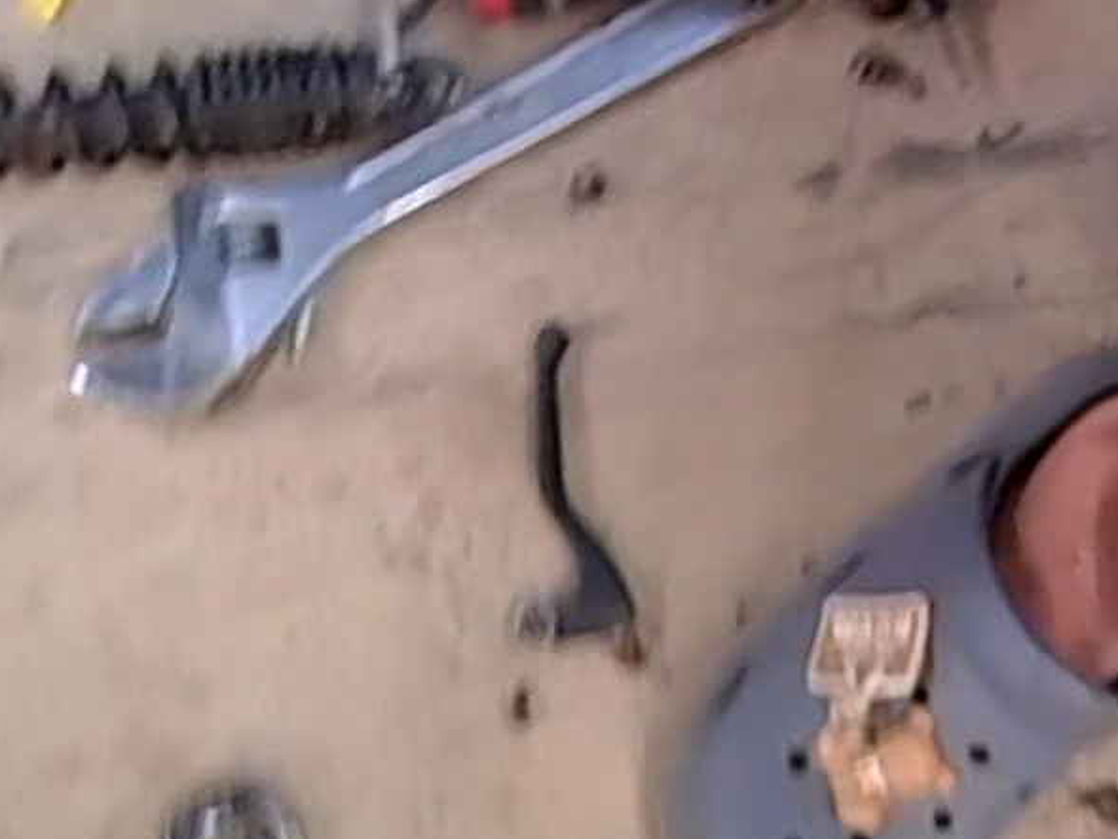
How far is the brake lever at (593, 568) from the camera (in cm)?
59.9
